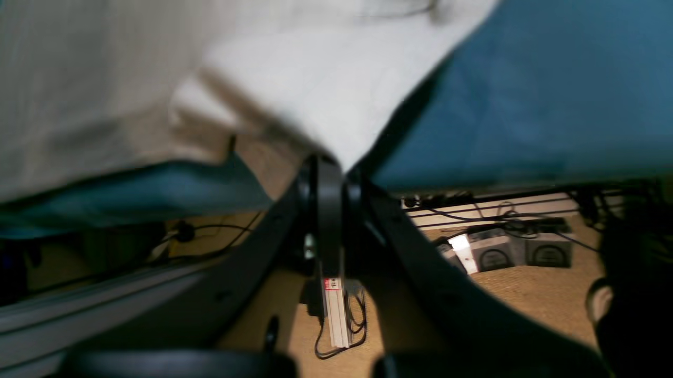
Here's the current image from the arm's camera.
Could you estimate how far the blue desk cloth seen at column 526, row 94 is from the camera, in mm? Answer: Around 145 millimeters
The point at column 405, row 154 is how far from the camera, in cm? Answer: Around 16.7 centimeters
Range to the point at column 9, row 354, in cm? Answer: Around 24.8 centimeters
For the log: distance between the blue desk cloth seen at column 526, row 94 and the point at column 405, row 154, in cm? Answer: Around 6.6 centimeters
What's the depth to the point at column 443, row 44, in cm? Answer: Around 14.7 centimeters
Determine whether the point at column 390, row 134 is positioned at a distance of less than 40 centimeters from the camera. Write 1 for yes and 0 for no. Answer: 1
